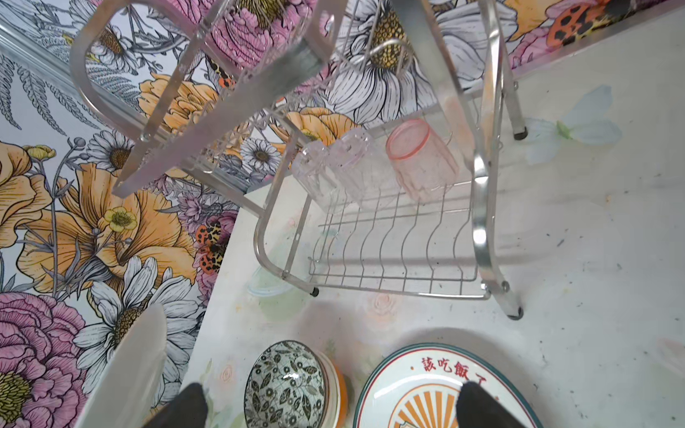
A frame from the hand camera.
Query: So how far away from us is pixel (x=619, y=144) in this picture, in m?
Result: 0.324m
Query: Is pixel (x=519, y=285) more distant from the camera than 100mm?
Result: yes
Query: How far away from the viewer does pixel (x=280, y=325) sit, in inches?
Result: 20.2in
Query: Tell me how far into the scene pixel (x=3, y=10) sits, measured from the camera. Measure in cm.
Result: 53.7cm
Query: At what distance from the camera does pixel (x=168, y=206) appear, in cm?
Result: 75.1cm
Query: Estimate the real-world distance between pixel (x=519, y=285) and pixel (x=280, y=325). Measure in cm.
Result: 39.7cm
